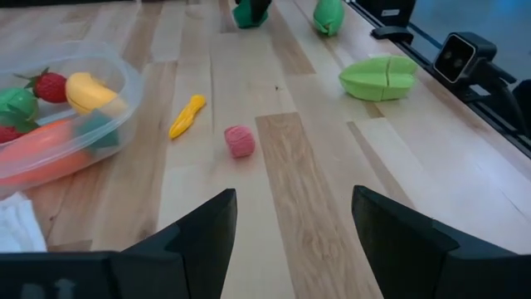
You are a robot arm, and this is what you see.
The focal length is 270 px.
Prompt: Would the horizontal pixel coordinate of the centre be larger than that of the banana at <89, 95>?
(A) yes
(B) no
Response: A

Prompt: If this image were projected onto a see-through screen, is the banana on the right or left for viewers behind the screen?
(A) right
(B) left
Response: A

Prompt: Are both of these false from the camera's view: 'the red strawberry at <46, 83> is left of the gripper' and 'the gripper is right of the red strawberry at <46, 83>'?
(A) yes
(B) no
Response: B

